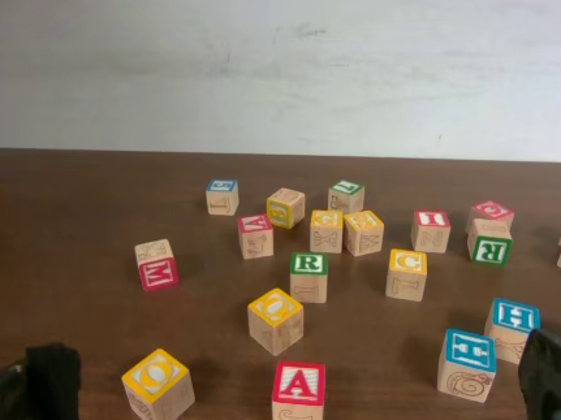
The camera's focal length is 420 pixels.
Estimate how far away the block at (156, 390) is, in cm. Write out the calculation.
Real size ≈ 3.8 cm
Edge pixels: (135, 412), (181, 366)
Apparent size = √((181 − 135)² + (412 − 366)²) = 65 px
Depth = focal length × real size ÷ apparent size = 420 × 3.8 ÷ 65 = 24.6 cm
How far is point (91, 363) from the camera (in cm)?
30.4
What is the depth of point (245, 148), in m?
0.630
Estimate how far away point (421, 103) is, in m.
0.569
